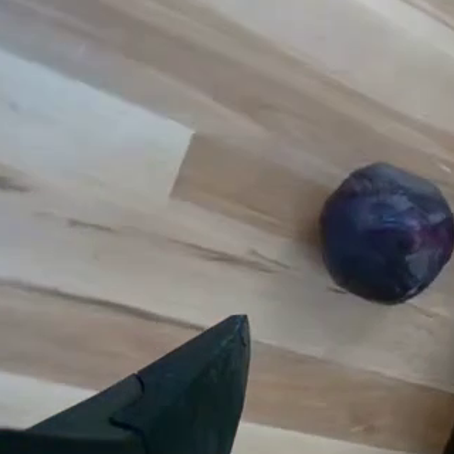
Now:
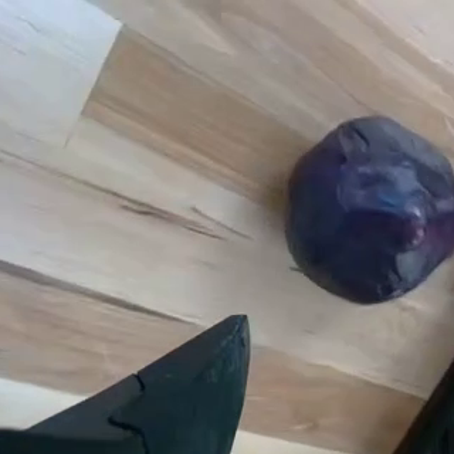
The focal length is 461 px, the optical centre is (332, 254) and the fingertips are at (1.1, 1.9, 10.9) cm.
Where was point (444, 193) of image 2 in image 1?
[435, 209]
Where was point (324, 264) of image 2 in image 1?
[353, 277]
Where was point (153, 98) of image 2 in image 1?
[218, 177]
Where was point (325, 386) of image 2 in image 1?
[374, 390]
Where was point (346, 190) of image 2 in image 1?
[361, 217]
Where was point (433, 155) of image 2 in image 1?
[423, 184]
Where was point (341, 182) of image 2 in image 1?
[355, 211]
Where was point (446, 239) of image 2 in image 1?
[443, 243]
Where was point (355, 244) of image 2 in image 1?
[373, 255]
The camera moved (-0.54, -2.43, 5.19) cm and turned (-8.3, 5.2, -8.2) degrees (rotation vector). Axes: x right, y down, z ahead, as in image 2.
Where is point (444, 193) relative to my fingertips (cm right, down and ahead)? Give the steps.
Match in image 1: (435, 209)
Lens distortion: small
Without the rotation = (435, 209) rotated by (8.3, -5.2, 8.2) degrees = (404, 154)
Shift in x = 404 - 444 = -40 px
Pixels from centre = 404 - 332 = 72 px
Depth = (focal length × move right - pixels from centre × move ahead) / shift = (461 × (-0.54) - 72 × 5.19) / (-40) = (-248.94 - 373.68) / (-40) = -622.62 / (-40) = 15.6 cm
Right of the camera = (x - centre x) × depth / focal length = (444 - 332) × 15.6 / 461 = 3.8 cm
Down from the camera = (y - centre y) × depth / focal length = (193 - 254) × 15.6 / 461 = -2.1 cm
Offset = (right, down, depth) - fingertips = (3.8, -2.1, 15.6) - (1.1, 1.9, 10.9) = (2.7, -4.0, 4.7) cm
Between the fingers? no
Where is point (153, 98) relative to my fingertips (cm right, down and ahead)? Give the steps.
Match in image 1: (218, 177)
Lens distortion: small
Without the rotation = (218, 177) rotated by (8.3, -5.2, 8.2) degrees = (185, 83)
Shift in x = 185 - 153 = 32 px
Pixels from centre = 185 - 332 = -147 px
Depth = (focal length × move right - pixels from centre × move ahead) / shift = (461 × (-0.54) - (-147) × 5.19) / 32 = (-248.94 - (-762.93)) / 32 = 513.99 / 32 = 16.1 cm
Right of the camera = (x - centre x) × depth / focal length = (153 - 332) × 16.1 / 461 = -6.3 cm
Down from the camera = (y - centre y) × depth / focal length = (98 - 254) × 16.1 / 461 = -5.4 cm
Offset = (right, down, depth) - fingertips = (-6.3, -5.4, 16.1) - (1.1, 1.9, 10.9) = (-7.4, -7.3, 5.2) cm
Between the fingers? no
